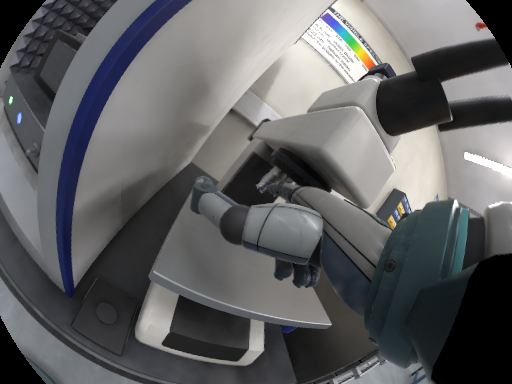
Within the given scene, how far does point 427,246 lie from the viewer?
0.027 meters

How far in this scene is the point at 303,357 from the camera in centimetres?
26.4

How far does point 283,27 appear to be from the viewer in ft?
0.825

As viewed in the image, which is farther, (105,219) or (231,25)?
(105,219)

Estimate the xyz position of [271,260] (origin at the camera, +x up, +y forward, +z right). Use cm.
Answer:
(-9.4, 22.2, 2.1)

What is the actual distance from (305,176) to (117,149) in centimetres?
19.5

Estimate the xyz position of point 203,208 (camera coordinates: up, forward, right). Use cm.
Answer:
(-1.0, 9.9, -3.1)

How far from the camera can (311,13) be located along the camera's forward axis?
286 mm

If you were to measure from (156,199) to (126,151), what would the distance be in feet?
1.076

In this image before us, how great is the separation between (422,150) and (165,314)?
2.349 metres

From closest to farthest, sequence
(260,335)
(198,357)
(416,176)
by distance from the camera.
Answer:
(198,357), (260,335), (416,176)

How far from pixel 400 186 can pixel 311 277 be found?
188.9 centimetres

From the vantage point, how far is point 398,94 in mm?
110

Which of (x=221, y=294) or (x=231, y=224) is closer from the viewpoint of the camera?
(x=231, y=224)

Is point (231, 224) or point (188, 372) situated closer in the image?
point (231, 224)

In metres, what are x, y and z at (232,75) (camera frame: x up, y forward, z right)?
(0.240, 0.295, -0.048)

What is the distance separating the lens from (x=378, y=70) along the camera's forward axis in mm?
170

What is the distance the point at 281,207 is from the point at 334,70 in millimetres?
1280

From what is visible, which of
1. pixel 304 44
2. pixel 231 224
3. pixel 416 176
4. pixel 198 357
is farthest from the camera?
pixel 416 176

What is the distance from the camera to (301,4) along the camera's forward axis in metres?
0.172

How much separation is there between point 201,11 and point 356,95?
16.5 cm

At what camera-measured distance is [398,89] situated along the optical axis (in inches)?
4.25

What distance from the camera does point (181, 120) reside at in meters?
0.234
